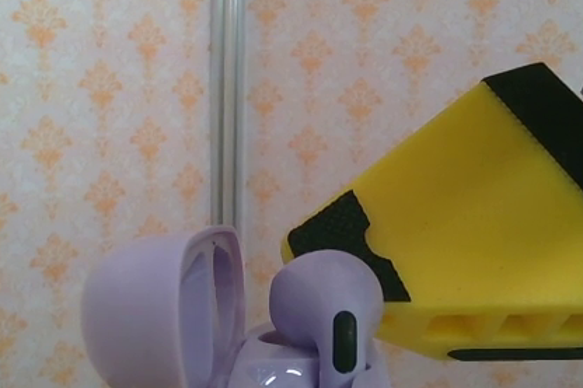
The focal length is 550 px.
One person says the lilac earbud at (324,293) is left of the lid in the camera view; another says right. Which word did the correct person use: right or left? right
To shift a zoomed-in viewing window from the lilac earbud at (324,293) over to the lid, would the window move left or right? left
